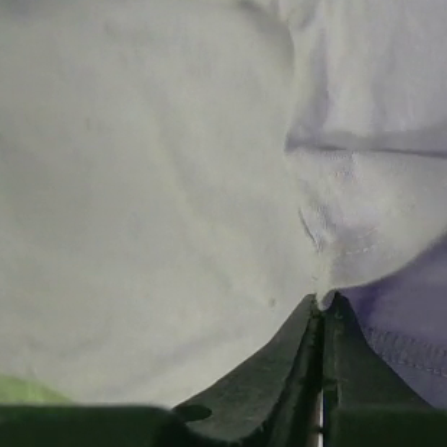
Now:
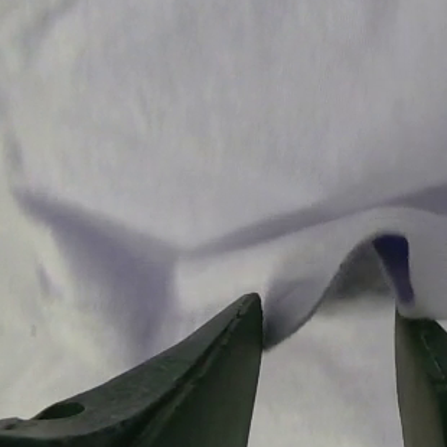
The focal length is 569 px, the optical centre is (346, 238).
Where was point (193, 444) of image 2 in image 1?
on the gripper
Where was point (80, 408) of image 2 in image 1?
on the gripper
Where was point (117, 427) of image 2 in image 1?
on the gripper
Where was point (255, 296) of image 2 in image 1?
on the gripper
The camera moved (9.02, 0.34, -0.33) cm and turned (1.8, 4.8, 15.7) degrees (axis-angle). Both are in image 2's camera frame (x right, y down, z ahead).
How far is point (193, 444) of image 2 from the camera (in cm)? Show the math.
In image 1: it moves with the camera, so can't triangulate
Depth by eye ≈ 8.7 cm
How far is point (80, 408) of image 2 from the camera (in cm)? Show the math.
In image 1: it moves with the camera, so can't triangulate
Depth by eye ≈ 7.6 cm
